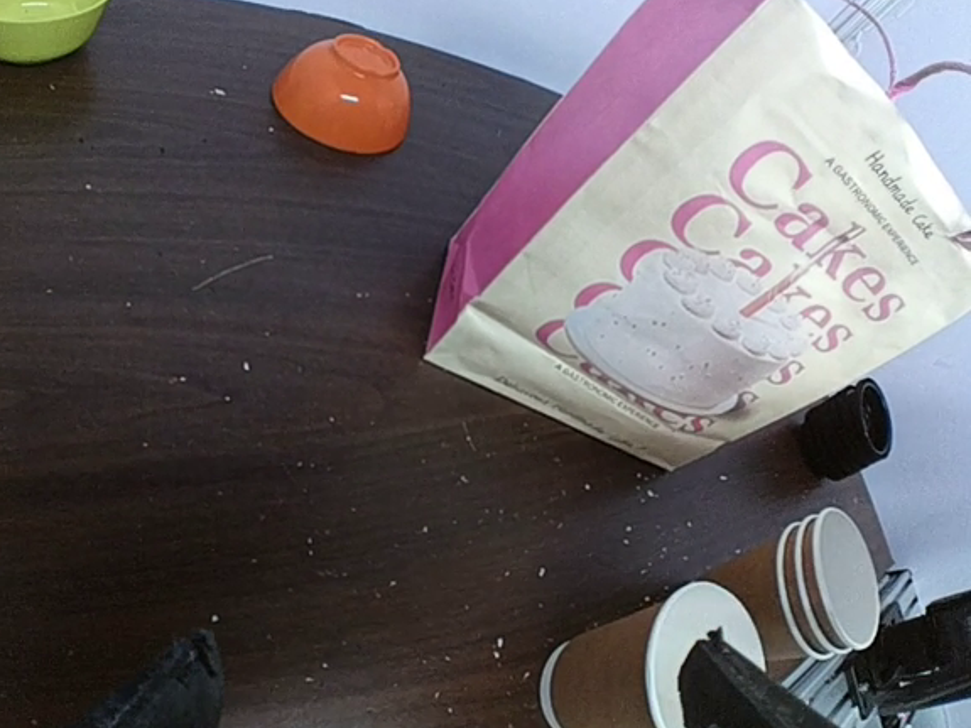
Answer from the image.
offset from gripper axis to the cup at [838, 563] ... 8.6 inches to the right and 4.4 inches down
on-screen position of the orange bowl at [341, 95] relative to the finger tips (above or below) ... above
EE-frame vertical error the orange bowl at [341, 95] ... 4.8 inches up
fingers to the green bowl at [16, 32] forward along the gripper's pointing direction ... 9.9 inches
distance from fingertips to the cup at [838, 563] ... 11.0 inches
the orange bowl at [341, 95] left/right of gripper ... left
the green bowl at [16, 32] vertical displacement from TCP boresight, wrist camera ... 7.5 inches up
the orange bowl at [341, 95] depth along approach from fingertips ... 14.2 inches
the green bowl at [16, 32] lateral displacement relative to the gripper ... 11.2 inches to the left
